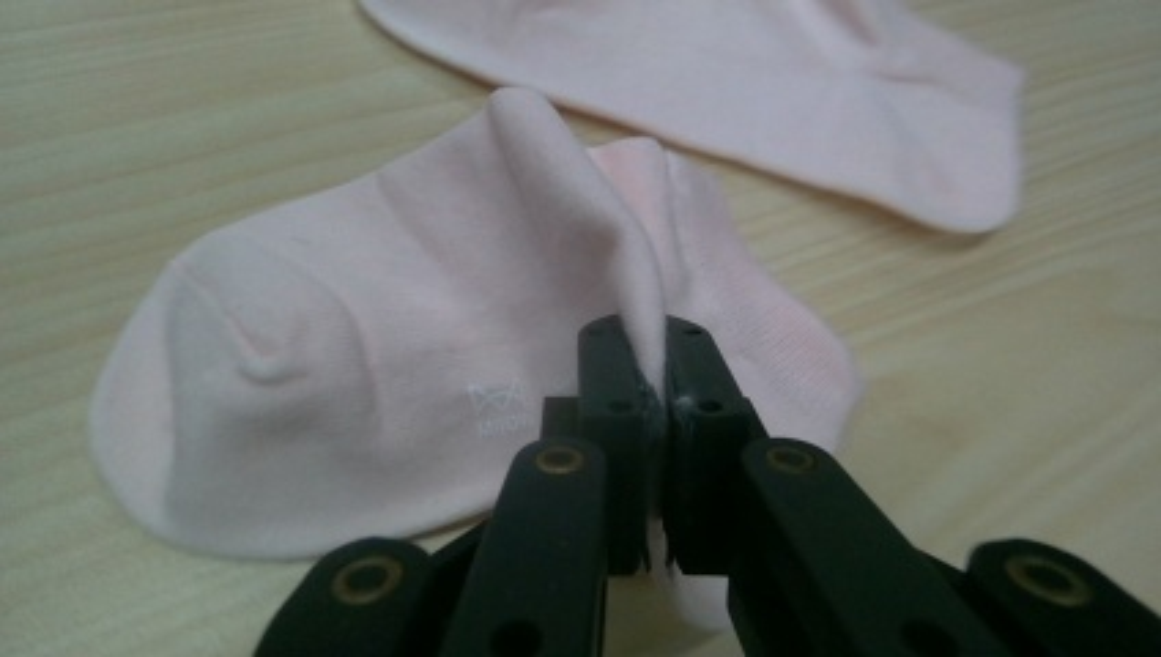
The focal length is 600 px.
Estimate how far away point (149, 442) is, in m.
0.110
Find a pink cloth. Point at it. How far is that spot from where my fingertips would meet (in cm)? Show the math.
Where the fingertips would meet: pixel (634, 362), depth ~ 11.2 cm
Pink cloth: pixel (343, 351), depth ~ 9.8 cm
Ahead = object depth - fingertip depth = 9.8 - 11.2 = -1.4 cm
Right of the fingertips ~ -4.9 cm
Down from the fingertips ~ -0.3 cm
Straight-line distance = sqrt(ahead**2 + right**2 + down**2) = sqrt((-1.4)**2 + (-4.9)**2 + (-0.3)**2) = 5.1 cm
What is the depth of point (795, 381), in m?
0.118
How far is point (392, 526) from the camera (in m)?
0.095
